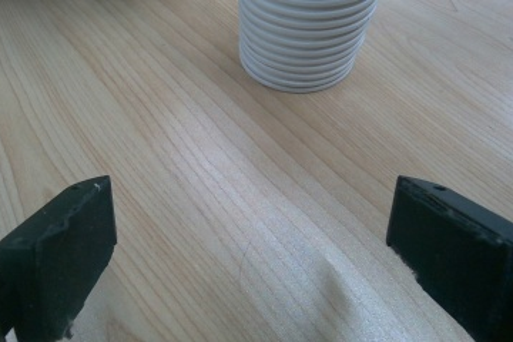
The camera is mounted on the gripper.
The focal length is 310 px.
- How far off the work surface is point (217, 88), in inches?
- It's 0.0 inches up.
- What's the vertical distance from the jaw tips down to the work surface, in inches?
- The drop is 1.4 inches.
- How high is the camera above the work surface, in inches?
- It's 5.3 inches up.
